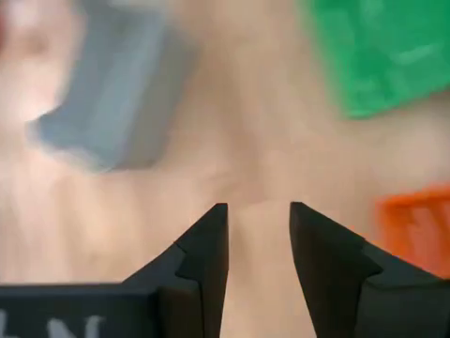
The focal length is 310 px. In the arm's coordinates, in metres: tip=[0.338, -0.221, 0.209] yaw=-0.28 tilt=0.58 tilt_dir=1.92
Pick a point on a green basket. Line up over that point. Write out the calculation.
Green basket: at (404, 47)
Where the gripper would land: (320, 207)
Gap right in the picture: about 0.081 m
Gap up in the picture: about 0.148 m
Picture right, in the arm's axes = (cos(yaw), sin(yaw)) = (cos(-0.28), sin(-0.28)) = (0.961, -0.276)
Picture up, in the arm's axes = (-sin(yaw), cos(yaw)) = (0.276, 0.961)
Move = gap right * picture right + gap up * picture up = 0.081 * (0.961, -0.276) + 0.148 * (0.276, 0.961) = (0.119, 0.120) m
New position = tip + move = (0.338, -0.221) + (0.119, 0.120) = (0.457, -0.101) m
Distance to move = sqrt(0.119^2 + 0.120^2) = 0.169 m
Already lined up (within 0.02 m)? 0.169 >= 0.02, so no
